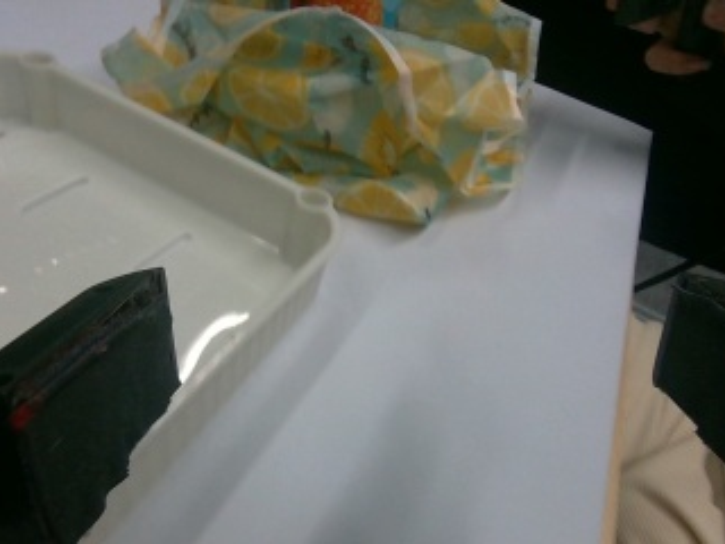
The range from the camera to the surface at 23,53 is 24.5 centimetres.
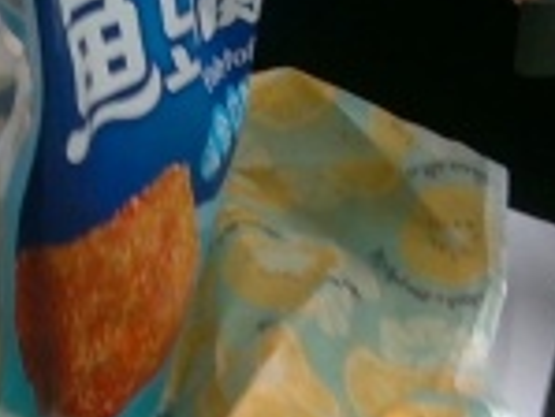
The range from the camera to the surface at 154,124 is 20.7 centimetres.
